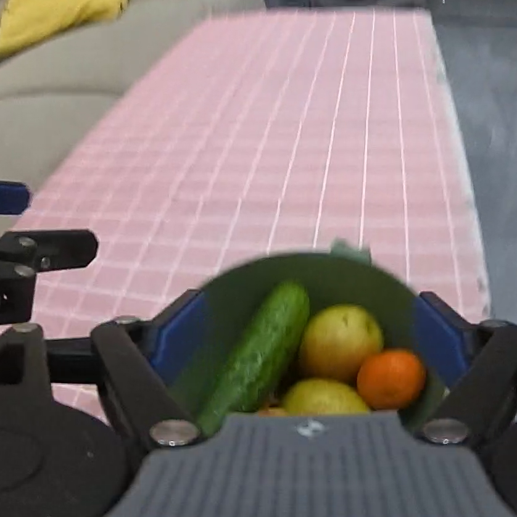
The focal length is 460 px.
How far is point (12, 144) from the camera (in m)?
0.731
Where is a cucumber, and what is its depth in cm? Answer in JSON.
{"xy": [268, 346], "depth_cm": 29.3}
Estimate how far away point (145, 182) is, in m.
0.580
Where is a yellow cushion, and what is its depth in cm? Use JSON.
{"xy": [48, 4], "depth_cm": 120.4}
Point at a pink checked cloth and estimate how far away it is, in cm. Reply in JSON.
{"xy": [278, 129], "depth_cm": 64.7}
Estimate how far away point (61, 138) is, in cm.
73.3
